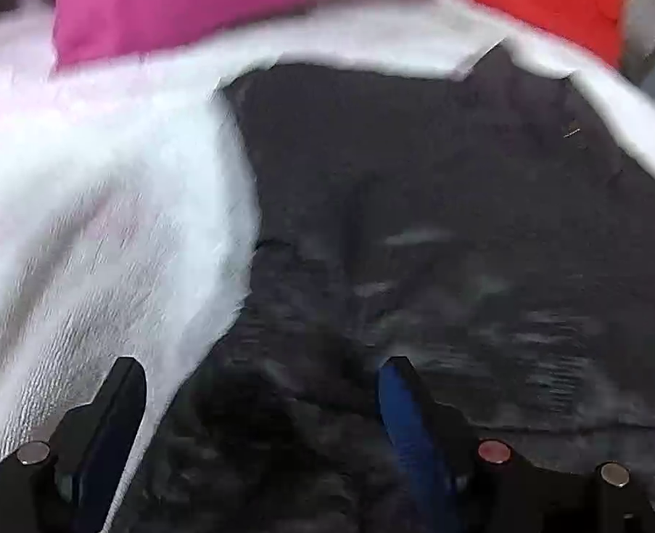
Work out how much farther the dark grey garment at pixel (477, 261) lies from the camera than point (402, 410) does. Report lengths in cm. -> 13.6 cm
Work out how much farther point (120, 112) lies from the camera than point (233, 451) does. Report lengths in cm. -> 8.5 cm
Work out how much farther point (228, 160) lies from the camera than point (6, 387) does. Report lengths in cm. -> 9.7 cm
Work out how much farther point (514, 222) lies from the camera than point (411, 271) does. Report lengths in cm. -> 4.2 cm
